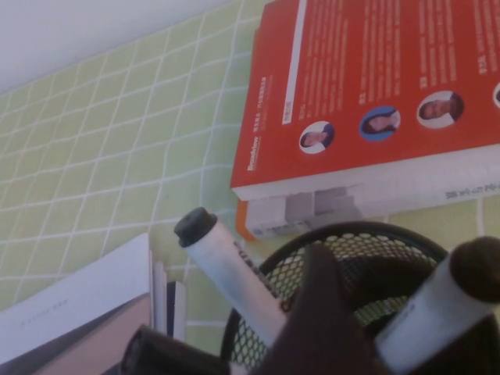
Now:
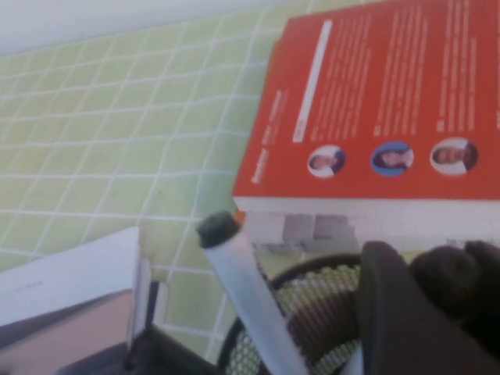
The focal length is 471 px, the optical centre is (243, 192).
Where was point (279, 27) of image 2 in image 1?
[259, 15]
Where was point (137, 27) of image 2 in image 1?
[125, 41]
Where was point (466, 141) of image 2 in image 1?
[450, 92]
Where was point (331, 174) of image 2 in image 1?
[323, 149]
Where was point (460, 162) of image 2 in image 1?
[447, 113]
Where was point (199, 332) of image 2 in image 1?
[220, 324]
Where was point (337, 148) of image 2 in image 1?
[326, 123]
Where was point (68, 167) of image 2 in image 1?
[79, 187]
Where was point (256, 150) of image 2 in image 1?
[249, 139]
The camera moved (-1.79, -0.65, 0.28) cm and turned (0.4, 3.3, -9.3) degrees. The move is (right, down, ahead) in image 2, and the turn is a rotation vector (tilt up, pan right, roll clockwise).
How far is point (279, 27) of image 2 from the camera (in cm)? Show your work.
Match in image 1: (259, 15)
Lens distortion: small
Without the rotation = (259, 15) rotated by (-0.4, -3.3, 9.3) degrees = (260, 22)
Disparity in x = 260 − 279 = -19 px
Pixels from centre = 260 − 243 = 17 px
Depth = (focal length × move right − pixels from centre × move ahead) ÷ disparity = (471 × (-1.79) − 17 × 0.28) ÷ (-19) = (-843.09 − 4.76) ÷ (-19) = -847.85 ÷ (-19) = 44.6 cm
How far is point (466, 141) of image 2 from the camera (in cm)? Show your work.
Match in image 1: (450, 92)
Lens distortion: small
Without the rotation = (450, 92) rotated by (-0.4, -3.3, 9.3) degrees = (431, 129)
Disparity in x = 431 − 466 = -35 px
Pixels from centre = 431 − 243 = 188 px
Depth = (focal length × move right − pixels from centre × move ahead) ÷ disparity = (471 × (-1.79) − 188 × 0.28) ÷ (-35) = (-843.09 − 52.64) ÷ (-35) = -895.73 ÷ (-35) = 25.6 cm
